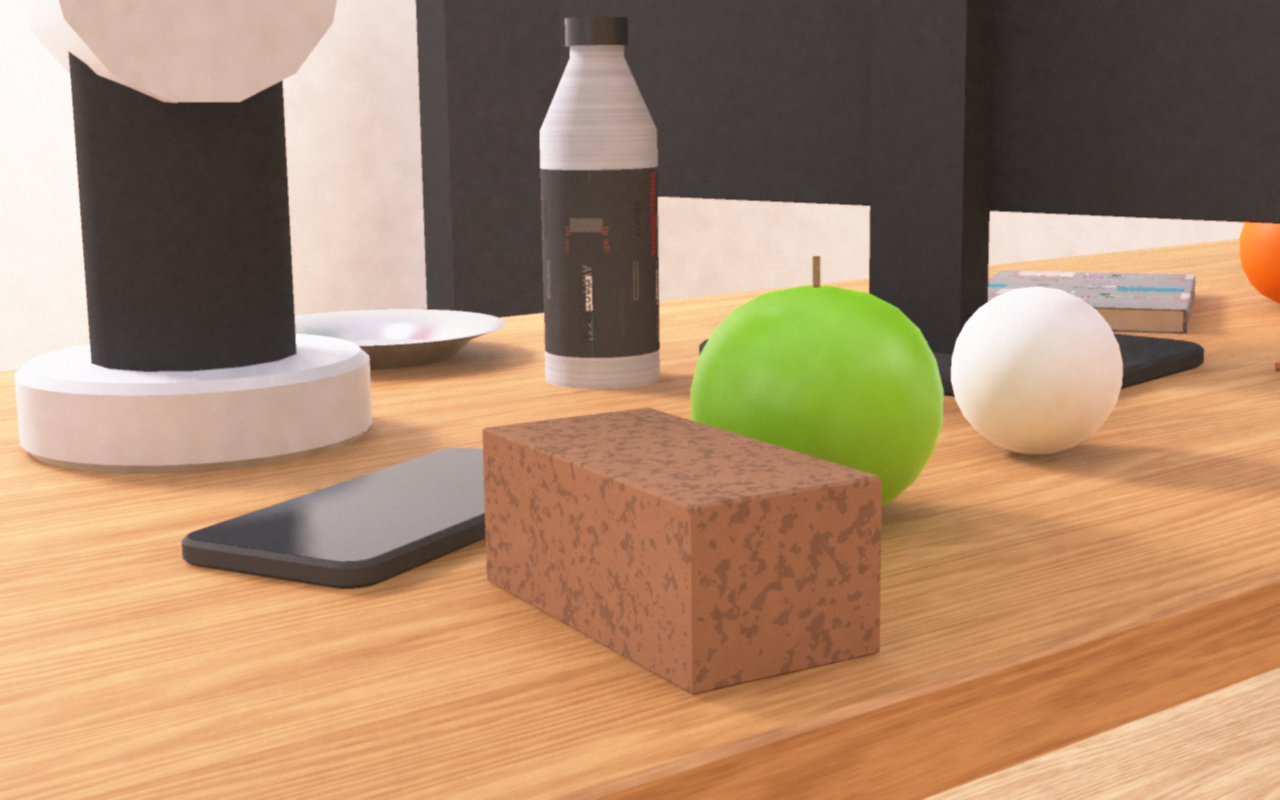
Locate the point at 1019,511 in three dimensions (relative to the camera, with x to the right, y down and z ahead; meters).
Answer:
(0.128, 0.038, 0.571)

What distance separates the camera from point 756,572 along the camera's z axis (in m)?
0.406

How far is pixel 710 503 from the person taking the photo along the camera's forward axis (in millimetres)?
396

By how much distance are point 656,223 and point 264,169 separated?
0.217 metres

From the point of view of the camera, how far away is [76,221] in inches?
119.10

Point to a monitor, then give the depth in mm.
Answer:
[964, 124], 819 mm

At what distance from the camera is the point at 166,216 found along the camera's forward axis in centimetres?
65.6

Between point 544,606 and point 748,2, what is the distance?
54.8 centimetres

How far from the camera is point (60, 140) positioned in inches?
117.71

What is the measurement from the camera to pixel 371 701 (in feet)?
1.317

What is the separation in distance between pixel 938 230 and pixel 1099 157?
8.4 centimetres

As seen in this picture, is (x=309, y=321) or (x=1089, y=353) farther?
(x=309, y=321)

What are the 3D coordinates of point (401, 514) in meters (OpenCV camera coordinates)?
(-0.077, 0.037, 0.545)

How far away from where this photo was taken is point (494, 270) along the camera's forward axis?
313.1cm

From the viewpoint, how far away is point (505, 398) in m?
0.795

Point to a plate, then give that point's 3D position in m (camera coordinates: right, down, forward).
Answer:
(401, 331), at (-0.136, -0.039, 0.968)

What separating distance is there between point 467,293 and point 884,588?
265.7 centimetres

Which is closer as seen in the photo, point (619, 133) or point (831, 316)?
point (831, 316)

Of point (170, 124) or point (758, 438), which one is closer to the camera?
point (758, 438)
